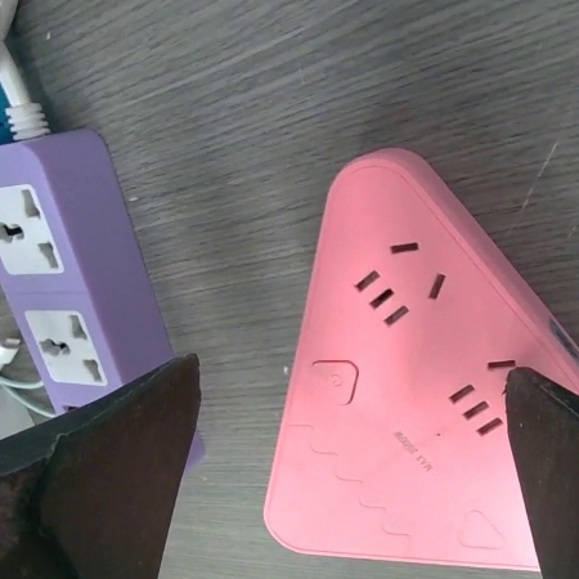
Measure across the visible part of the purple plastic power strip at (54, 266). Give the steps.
Physical size ≈ 5.7 cm
Edge pixels: (3, 287), (134, 234)
Size in pixels = √((134 − 3)² + (287 − 234)²) = 141 px
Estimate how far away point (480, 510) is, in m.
0.170
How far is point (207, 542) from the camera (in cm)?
30.0
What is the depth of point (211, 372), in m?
0.244
